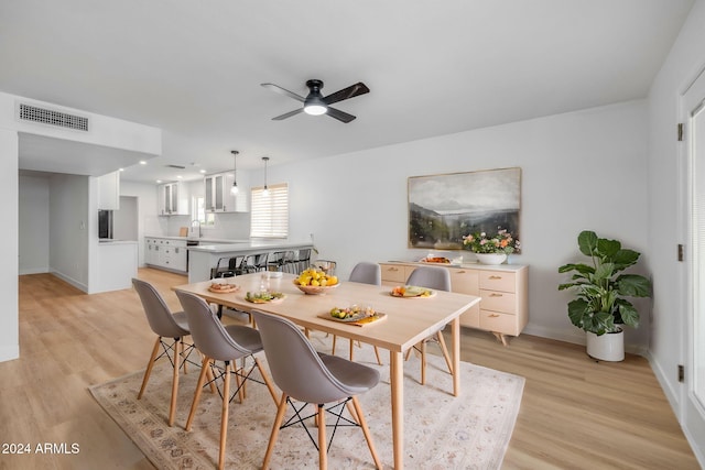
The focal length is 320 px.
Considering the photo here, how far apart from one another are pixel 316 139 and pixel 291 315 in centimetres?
321

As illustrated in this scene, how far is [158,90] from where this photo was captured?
2.88 meters

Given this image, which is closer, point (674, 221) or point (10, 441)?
point (10, 441)

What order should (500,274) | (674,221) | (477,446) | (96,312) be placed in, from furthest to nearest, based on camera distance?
(96,312) > (500,274) > (674,221) > (477,446)

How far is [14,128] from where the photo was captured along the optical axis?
9.81ft

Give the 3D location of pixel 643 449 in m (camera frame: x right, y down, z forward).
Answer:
(1.65, 1.22, 1.83)

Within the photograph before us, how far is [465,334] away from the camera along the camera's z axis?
3789mm

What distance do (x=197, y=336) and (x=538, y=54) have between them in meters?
2.94

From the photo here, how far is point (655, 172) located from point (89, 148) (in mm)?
5657

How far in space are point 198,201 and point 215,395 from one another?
23.5 ft

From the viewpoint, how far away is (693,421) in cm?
186

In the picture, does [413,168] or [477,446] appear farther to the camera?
[413,168]

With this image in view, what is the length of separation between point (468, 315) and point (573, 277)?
1.08 metres

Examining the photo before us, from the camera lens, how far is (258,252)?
507 centimetres

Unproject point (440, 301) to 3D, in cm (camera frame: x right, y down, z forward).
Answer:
(59, 45, 220)

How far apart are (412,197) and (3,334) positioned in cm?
461

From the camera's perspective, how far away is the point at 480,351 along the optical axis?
10.7 feet

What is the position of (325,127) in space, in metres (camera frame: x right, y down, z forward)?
(-0.33, -1.32, 3.97)

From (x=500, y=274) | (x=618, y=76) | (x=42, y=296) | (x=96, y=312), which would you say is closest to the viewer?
(x=618, y=76)

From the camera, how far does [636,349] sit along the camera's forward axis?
10.3 feet

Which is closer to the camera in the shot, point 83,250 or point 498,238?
point 498,238

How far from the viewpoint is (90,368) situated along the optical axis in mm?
2826

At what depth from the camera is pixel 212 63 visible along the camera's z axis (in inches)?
95.3
